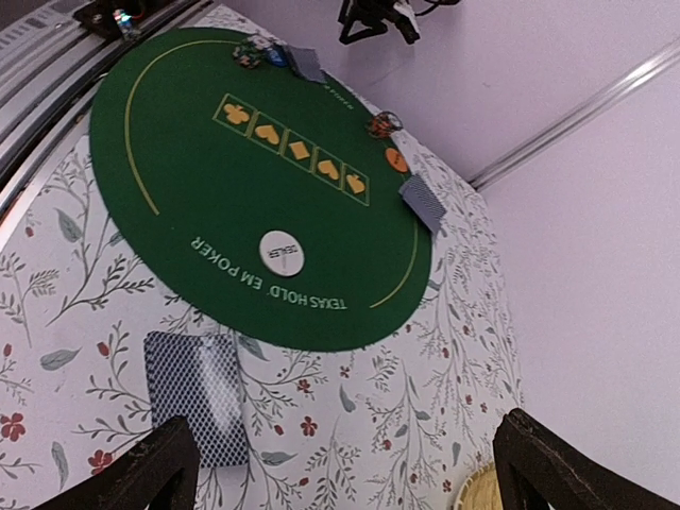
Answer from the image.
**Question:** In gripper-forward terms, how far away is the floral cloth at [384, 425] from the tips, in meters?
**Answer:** 0.164 m.

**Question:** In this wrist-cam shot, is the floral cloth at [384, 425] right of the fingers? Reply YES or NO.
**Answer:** YES.

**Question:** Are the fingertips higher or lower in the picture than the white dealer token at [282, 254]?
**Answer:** In the picture, the fingertips appear lower than the white dealer token at [282, 254].

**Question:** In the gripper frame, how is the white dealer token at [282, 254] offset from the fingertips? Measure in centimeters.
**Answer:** Go 5.7 cm to the left, 5.9 cm down and 24.6 cm forward.

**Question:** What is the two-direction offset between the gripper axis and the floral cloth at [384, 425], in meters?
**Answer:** The alignment correction needed for the floral cloth at [384, 425] in the tool frame is 0.042 m to the right and 0.208 m down.

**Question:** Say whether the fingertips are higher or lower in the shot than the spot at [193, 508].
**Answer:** The fingertips are higher in the shot.

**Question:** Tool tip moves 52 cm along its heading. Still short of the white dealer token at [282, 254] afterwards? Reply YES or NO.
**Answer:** NO.

